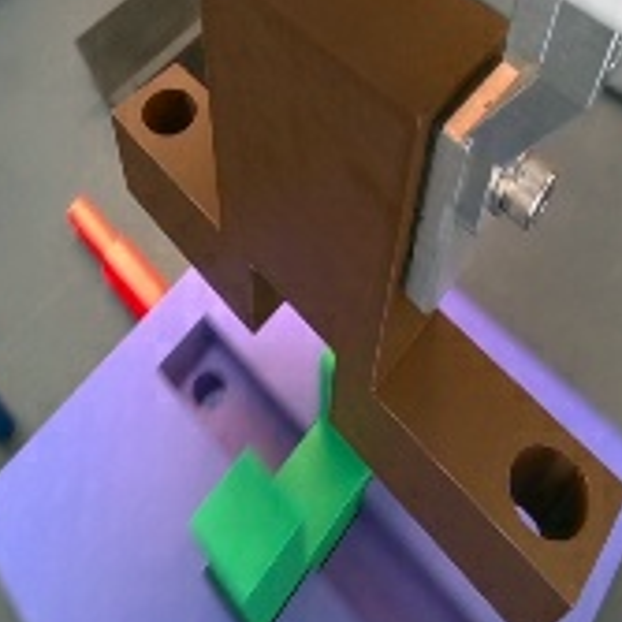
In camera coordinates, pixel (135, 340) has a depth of 30.3 cm.
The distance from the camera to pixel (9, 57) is 48.0 cm.
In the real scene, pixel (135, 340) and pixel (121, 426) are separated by 3.6 cm, point to point.
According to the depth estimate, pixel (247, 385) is 31.5 cm from the camera.
